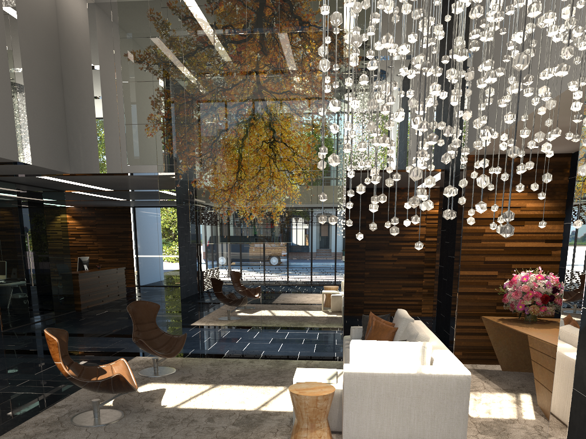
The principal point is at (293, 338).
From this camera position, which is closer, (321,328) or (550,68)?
(550,68)

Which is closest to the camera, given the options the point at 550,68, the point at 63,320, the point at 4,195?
the point at 550,68

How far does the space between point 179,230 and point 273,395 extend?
406cm

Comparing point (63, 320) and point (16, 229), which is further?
point (63, 320)

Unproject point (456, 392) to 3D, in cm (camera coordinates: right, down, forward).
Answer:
(133, 44, 402)

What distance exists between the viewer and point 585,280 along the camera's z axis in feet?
10.6

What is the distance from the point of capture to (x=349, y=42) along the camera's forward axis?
6.48 feet

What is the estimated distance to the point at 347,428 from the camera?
13.7 ft

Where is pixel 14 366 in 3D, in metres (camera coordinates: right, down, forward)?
(-3.88, 0.39, 6.86)

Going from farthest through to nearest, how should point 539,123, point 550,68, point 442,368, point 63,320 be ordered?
point 63,320 → point 539,123 → point 442,368 → point 550,68

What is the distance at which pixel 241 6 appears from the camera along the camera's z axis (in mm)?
6686

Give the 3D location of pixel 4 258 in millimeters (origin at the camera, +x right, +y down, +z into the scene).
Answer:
(-5458, -1511, 9329)

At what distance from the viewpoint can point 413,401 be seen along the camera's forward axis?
407 cm

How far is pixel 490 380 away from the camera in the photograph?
612 centimetres

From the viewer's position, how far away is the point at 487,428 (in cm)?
460

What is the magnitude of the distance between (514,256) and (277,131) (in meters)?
3.68

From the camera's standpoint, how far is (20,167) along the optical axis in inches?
298

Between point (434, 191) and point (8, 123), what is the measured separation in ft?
25.9

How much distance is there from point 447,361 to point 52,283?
9.49 meters

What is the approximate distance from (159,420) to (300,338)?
4.04 m

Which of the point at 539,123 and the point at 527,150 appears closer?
the point at 539,123

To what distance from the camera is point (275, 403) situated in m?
5.28

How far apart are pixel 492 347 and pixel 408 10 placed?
18.4ft
